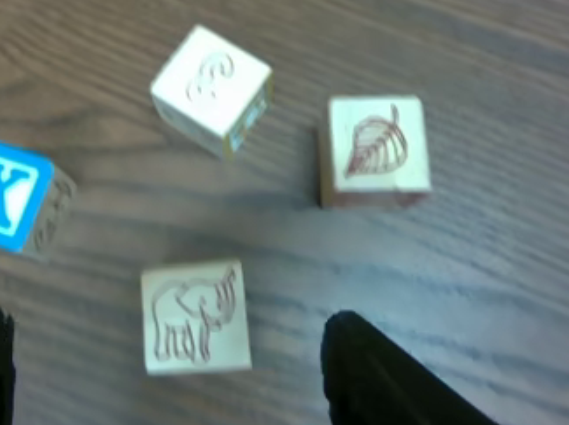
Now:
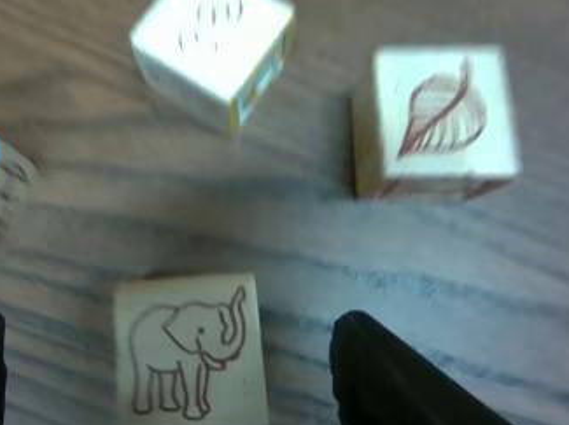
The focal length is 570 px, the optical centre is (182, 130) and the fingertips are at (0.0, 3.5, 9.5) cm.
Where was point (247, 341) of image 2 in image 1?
[236, 309]
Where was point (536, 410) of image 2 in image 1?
[453, 363]
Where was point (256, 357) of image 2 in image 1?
[242, 320]
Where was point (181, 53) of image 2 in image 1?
[188, 100]
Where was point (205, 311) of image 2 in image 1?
[206, 287]
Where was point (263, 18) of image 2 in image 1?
[248, 74]
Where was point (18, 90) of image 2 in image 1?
[60, 123]
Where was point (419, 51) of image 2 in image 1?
[361, 98]
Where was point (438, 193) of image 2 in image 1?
[379, 203]
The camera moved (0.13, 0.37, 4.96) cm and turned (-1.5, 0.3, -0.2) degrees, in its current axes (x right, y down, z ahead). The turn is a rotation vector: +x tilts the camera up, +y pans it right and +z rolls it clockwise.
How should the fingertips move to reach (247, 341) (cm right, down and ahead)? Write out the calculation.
Same point in image 1: (236, 309)
Lens distortion: small
With the camera's turn undone = (236, 309) rotated by (1.5, -0.3, 0.2) degrees = (232, 293)
Disparity in y = 293 − 341 = -48 px
Pixels from centre = 293 − 130 = 163 px
Depth = (focal length × move down − pixels from centre × move ahead) ÷ disparity = (570 × 0.37 − 163 × 4.96) ÷ (-48) = (210.9 − 808.48) ÷ (-48) = -597.58 ÷ (-48) = 12.4 cm
Right of the camera = (x − centre x) × depth ÷ focal length = (247 − 182) × 12.4 ÷ 570 = 1.4 cm
Down from the camera = (y − centre y) × depth ÷ focal length = (341 − 130) × 12.4 ÷ 570 = 4.6 cm
From the fingertips = (right, down, depth) − fingertips = (1.4, 4.6, 12.4) − (0.0, 3.5, 9.5) = (1.4, 1.1, 2.9) cm
Would the fingertips close on that exact spot? no
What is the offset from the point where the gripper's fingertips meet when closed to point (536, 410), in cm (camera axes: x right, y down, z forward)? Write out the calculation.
Same point in image 1: (453, 363)
Lens distortion: small
With the camera's turn undone = (453, 363) rotated by (1.5, -0.3, 0.2) degrees = (446, 346)
Disparity in x = 446 − 536 = -90 px
Pixels from centre = 446 − 182 = 264 px
Depth = (focal length × move right − pixels from centre × move ahead) ÷ disparity = (570 × 0.13 − 264 × 4.96) ÷ (-90) = (74.1 − 1309.44) ÷ (-90) = -1235.34 ÷ (-90) = 13.7 cm
Right of the camera ≈ 8.6 cm
Down from the camera ≈ 6.8 cm
From the fingertips = (right, down, depth) − fingertips = (8.6, 6.8, 13.7) − (0.0, 3.5, 9.5) = (8.6, 3.3, 4.2) cm
Would the fingertips close on that exact spot? no
